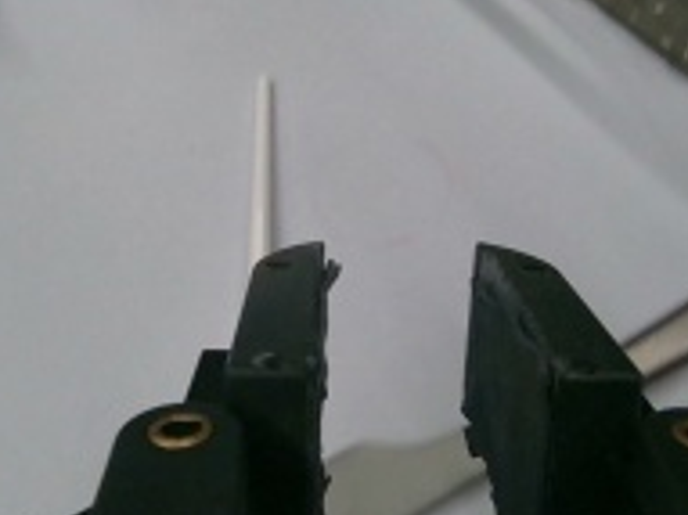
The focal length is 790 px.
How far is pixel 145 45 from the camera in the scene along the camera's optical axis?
0.27m

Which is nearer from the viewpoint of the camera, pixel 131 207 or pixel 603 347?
pixel 603 347

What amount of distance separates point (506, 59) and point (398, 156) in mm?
50

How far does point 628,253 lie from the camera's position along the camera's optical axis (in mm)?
203

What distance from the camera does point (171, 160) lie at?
237 millimetres

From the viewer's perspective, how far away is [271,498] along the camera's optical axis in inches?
2.91

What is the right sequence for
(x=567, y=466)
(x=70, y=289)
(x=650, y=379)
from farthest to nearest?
(x=70, y=289)
(x=650, y=379)
(x=567, y=466)

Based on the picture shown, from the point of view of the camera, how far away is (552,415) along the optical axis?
7.0cm

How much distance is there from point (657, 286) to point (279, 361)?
149 mm

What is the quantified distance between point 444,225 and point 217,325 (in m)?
0.07

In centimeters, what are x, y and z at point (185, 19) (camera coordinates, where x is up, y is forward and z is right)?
(8.3, 27.0, -5.5)

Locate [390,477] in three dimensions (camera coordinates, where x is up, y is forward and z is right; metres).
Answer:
(-0.050, 0.178, 0.010)

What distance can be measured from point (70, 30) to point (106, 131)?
0.05m

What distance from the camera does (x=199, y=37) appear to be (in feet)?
0.87

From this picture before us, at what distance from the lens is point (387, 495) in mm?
176

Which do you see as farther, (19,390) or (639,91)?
(639,91)

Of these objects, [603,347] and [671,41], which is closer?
[603,347]

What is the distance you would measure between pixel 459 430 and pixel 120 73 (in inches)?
6.40

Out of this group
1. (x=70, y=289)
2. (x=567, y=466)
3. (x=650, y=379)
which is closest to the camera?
(x=567, y=466)

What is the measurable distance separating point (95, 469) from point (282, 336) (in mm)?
127

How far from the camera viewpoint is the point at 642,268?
0.20 meters

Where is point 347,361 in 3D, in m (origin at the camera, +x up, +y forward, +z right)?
(-0.026, 0.195, 0.001)

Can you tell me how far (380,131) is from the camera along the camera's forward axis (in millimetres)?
234
